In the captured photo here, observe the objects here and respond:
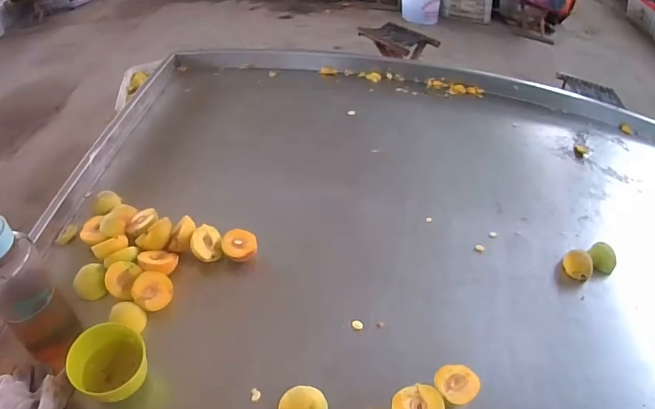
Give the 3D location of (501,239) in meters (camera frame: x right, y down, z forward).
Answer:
(0.327, 0.050, 0.837)

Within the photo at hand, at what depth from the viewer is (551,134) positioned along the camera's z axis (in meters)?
1.142

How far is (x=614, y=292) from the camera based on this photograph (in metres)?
0.767

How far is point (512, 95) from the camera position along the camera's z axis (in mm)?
1289

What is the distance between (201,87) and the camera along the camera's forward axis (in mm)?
1216

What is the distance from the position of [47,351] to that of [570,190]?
3.573 ft

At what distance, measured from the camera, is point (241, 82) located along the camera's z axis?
122.9cm

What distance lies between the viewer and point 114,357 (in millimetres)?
582

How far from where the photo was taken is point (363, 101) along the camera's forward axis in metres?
1.164

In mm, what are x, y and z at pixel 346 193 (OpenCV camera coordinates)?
(36, -22, 897)

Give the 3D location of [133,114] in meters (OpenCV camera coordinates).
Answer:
(-0.448, -0.230, 1.054)

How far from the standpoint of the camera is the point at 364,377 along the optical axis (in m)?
0.619

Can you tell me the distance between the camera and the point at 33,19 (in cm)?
321.8
